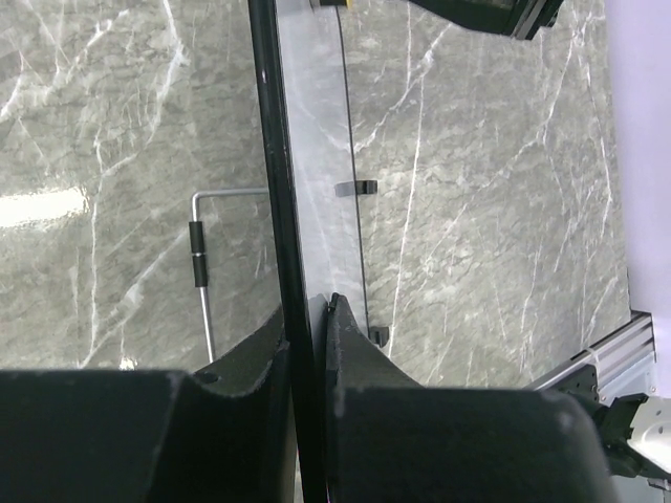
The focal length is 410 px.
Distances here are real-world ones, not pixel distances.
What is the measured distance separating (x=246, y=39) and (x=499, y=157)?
0.329 m

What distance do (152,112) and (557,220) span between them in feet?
1.723

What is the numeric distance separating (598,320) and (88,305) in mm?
687

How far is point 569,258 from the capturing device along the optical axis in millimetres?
592

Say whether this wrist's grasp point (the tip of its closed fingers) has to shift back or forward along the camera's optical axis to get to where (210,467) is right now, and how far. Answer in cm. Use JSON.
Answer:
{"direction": "back", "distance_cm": 10.7}

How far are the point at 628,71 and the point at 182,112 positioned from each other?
686 millimetres

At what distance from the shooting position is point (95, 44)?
297mm

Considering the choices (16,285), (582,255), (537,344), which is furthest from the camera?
(582,255)

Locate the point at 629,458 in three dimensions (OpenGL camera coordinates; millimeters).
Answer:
(324, -224, -444)

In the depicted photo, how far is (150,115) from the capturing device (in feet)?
1.042

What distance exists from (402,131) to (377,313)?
0.638ft

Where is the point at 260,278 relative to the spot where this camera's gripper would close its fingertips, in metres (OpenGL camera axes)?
(-0.060, -0.004, -0.217)

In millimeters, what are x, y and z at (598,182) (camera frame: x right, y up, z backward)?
(402, 109, -619)

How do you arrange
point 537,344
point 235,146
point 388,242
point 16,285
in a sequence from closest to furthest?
point 16,285 → point 235,146 → point 388,242 → point 537,344

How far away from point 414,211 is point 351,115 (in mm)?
122

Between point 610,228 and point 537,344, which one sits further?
point 610,228

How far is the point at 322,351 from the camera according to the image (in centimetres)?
9.1

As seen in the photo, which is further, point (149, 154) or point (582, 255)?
point (582, 255)

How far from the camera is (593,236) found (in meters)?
0.619

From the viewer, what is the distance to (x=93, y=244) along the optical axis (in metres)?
0.303

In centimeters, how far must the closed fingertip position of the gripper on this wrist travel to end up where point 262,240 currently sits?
22.7

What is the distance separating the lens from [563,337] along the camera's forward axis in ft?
1.948

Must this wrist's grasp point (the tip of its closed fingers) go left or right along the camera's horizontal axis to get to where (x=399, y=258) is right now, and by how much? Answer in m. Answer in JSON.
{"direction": "right", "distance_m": 0.077}

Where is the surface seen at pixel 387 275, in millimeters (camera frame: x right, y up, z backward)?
(56, -22, -434)

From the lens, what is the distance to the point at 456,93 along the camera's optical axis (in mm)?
470

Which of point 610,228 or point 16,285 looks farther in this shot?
point 610,228

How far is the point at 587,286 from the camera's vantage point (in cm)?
61.8
